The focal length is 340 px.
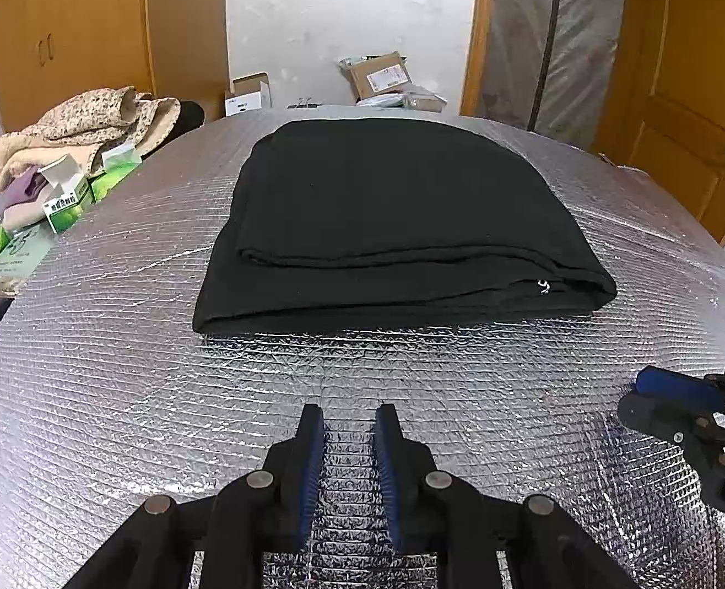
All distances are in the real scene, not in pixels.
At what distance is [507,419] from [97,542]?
0.176 metres

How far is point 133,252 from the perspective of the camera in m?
0.196

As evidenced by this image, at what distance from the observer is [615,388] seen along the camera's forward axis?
0.137 meters

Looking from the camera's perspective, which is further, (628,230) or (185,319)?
(628,230)

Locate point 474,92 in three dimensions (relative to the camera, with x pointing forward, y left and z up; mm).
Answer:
(1146, -455, 827)

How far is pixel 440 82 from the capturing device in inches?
44.69

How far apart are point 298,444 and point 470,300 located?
3.88 inches

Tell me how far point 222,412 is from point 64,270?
0.648 ft

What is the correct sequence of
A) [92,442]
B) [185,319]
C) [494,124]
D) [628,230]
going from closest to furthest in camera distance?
[92,442] → [185,319] → [628,230] → [494,124]

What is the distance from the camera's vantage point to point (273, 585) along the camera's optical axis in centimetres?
7.6

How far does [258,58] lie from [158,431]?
145.7cm

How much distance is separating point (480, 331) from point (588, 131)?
6.291 feet

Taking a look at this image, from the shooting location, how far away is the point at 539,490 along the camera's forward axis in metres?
0.102

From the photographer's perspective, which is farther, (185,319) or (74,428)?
(185,319)

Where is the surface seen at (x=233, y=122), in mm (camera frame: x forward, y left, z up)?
(428, 186, 259)

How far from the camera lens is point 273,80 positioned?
1160mm

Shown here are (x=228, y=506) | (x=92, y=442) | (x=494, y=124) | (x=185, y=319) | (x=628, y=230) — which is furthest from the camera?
(x=494, y=124)

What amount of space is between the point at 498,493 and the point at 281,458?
0.267 feet

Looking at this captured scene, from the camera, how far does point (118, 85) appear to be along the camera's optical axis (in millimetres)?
634

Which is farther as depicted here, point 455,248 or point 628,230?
point 628,230

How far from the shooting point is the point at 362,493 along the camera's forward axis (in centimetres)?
10.2

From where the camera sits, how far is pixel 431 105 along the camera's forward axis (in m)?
1.025

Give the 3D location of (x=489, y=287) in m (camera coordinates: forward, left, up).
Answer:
(0.147, -0.058, 0.004)
